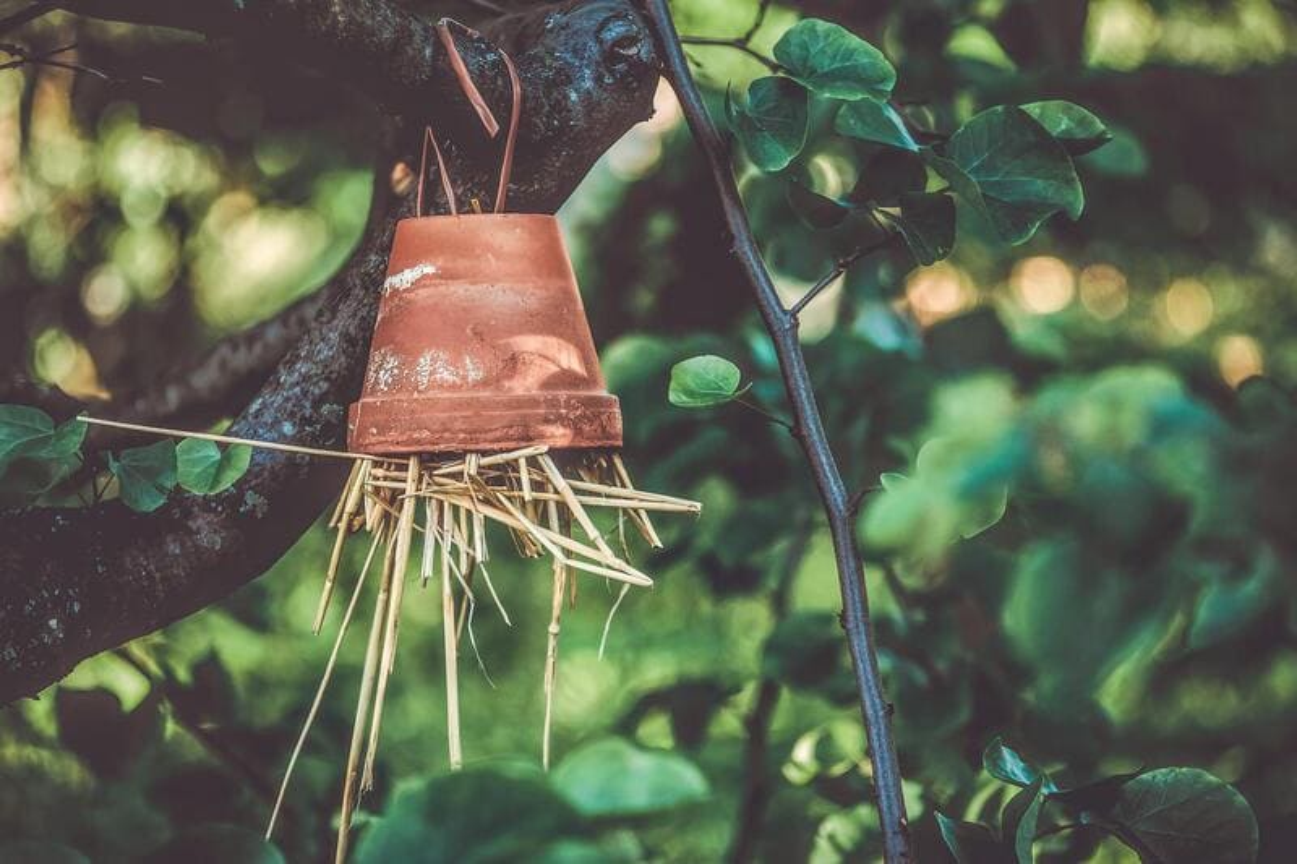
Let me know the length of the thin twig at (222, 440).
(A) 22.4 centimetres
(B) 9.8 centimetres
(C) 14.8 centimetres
C
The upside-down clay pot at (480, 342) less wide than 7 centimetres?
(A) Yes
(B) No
B
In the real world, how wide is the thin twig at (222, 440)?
0.3 centimetres
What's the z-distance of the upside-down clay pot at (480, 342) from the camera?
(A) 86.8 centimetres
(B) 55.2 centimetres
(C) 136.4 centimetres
A
